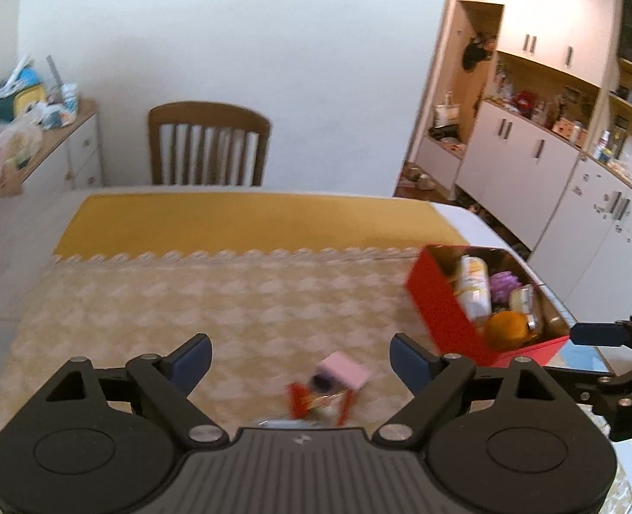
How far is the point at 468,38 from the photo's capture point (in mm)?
2348

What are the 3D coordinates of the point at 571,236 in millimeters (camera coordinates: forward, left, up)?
(1589, -1640, 139)

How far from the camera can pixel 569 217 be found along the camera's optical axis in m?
1.59

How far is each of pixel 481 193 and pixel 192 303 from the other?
2553mm

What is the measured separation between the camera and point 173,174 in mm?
1104

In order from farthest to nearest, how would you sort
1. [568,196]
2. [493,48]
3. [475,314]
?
[493,48] > [568,196] > [475,314]

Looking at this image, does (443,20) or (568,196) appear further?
(443,20)

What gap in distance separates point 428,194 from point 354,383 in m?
2.76

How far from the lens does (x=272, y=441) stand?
0.185ft

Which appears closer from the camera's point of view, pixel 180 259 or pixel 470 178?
pixel 180 259

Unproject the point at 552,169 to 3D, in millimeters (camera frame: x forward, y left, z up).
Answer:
(1680, -1584, 585)

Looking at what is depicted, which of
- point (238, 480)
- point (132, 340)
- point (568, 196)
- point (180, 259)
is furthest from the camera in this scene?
point (568, 196)

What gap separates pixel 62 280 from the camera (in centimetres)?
30.7

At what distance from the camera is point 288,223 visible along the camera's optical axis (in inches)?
19.50

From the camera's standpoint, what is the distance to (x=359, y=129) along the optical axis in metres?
1.26

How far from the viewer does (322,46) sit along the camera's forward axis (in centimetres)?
100.2

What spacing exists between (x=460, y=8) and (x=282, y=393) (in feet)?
11.11

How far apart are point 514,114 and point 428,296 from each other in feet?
7.66

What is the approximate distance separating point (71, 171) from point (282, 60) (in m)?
0.79

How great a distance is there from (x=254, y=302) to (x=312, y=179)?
41.93 inches

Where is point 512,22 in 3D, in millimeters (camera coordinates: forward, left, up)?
(1637, -1539, 1797)

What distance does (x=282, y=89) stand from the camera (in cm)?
106.9

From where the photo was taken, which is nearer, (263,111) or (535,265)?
(263,111)
